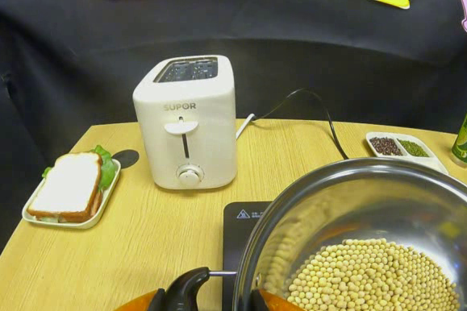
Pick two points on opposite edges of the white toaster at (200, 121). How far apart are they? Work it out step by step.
Physical size ≈ 10.9 cm
Edge pixels: (140, 126), (235, 119)
Size in the image = sqrt((235 - 140)^2 + (126 - 119)^2) = 95 px
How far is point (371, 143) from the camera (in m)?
0.412
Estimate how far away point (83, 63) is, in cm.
44.8
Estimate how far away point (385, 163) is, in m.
0.181
